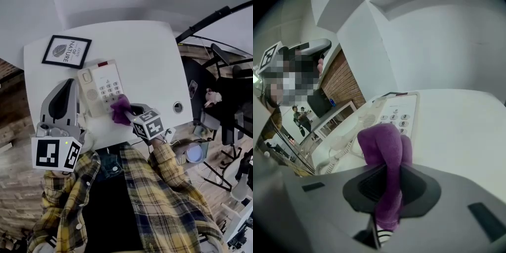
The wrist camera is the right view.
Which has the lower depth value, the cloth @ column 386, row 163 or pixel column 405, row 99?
The cloth @ column 386, row 163.
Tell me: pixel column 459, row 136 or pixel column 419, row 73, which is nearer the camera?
Pixel column 459, row 136.
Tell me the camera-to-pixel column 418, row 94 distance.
Approx. 17.9 centimetres.
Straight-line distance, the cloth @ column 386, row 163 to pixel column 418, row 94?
Approx. 19.0 centimetres.
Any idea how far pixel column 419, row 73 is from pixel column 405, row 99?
Approx. 45.9 centimetres.
